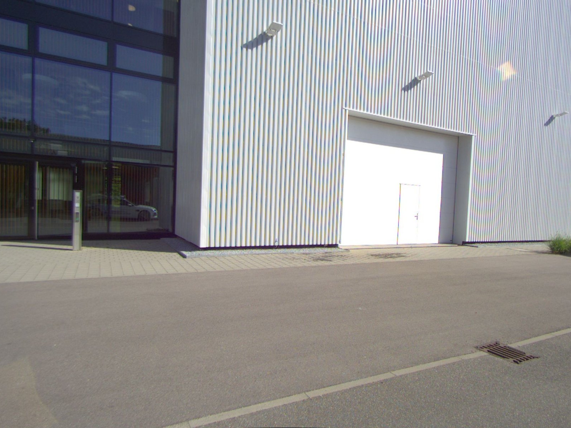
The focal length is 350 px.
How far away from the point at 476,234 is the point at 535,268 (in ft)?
19.5

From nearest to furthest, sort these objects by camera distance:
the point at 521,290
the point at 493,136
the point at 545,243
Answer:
the point at 521,290 → the point at 545,243 → the point at 493,136

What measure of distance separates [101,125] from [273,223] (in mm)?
6465

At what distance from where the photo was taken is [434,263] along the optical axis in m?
9.21

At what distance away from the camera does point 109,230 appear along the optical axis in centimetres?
1187

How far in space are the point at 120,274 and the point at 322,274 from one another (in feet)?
12.6

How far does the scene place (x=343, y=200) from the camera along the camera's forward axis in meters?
12.4

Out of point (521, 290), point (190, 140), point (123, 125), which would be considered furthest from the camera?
point (123, 125)

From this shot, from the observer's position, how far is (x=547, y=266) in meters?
9.74

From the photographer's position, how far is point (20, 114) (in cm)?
1060

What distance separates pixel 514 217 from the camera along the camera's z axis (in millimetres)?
16126

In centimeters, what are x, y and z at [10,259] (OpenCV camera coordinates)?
(-557, 89, 719)

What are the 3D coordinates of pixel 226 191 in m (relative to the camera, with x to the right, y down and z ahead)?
(-1.61, -0.59, 9.66)

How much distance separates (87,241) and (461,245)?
42.1ft

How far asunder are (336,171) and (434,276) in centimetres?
479

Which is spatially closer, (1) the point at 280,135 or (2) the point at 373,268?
(2) the point at 373,268

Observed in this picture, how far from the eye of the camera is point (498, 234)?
15.7 m

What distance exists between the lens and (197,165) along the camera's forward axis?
31.2 ft

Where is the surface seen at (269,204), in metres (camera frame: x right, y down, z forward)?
(-0.46, -0.28, 10.31)

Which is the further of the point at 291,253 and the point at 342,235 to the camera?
the point at 342,235

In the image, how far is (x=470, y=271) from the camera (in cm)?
859

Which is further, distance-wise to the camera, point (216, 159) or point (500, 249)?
point (500, 249)

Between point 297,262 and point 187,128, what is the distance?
213 inches
